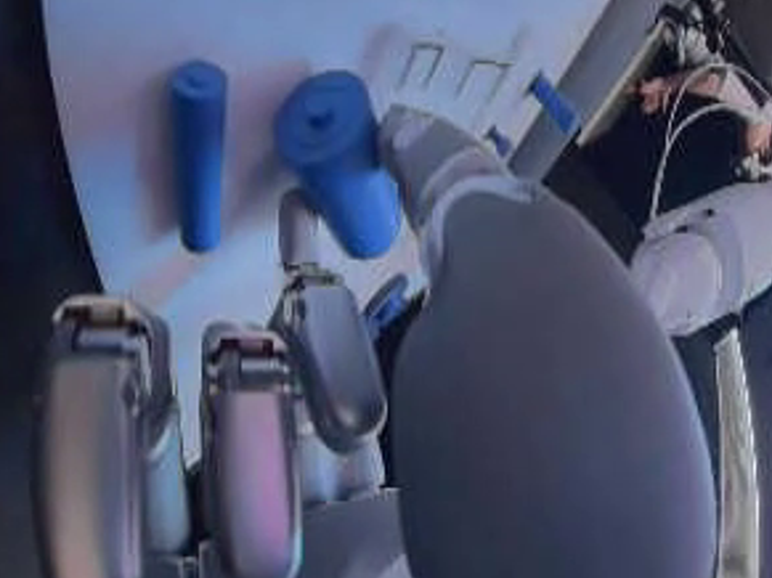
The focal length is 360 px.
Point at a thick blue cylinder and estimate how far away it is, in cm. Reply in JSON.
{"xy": [197, 91], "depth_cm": 7.4}
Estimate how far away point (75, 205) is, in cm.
8.0
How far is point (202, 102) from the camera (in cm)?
7.4
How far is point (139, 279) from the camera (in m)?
0.11
